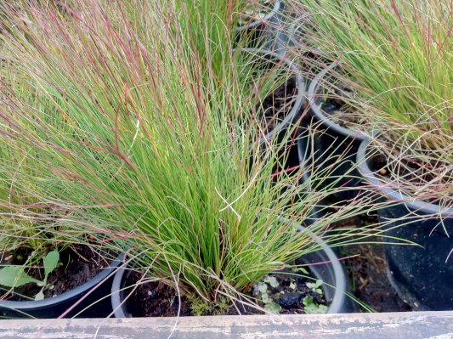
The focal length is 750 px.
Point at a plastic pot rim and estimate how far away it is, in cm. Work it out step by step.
Pixel: (322, 245)
Edge pixels: (111, 293), (344, 271)
Apparent size = √((344 − 111)² + (293 − 271)²) = 234 px
True size ≈ 18.3 cm
Distance = focal length × true size ÷ apparent size = 750 × 18.3 ÷ 234 = 58.7 cm
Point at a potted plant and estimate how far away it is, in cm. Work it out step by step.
Pixel: (295, 298)
Edge pixels: (111, 298), (346, 283)
Apparent size = √((346 − 111)² + (298 − 283)²) = 235 px
True size ≈ 19.0 cm
Distance = focal length × true size ÷ apparent size = 750 × 19.0 ÷ 235 = 60.6 cm
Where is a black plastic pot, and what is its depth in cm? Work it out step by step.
Pixel: (317, 271)
Edge pixels: (111, 293), (344, 274)
Apparent size = √((344 − 111)² + (293 − 274)²) = 234 px
True size ≈ 18.6 cm
Distance = focal length × true size ÷ apparent size = 750 × 18.6 ÷ 234 = 59.6 cm
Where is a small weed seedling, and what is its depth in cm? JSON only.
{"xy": [24, 279], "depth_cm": 63.7}
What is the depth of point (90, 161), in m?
0.580
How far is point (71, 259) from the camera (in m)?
0.681
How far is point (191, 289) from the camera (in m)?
0.596
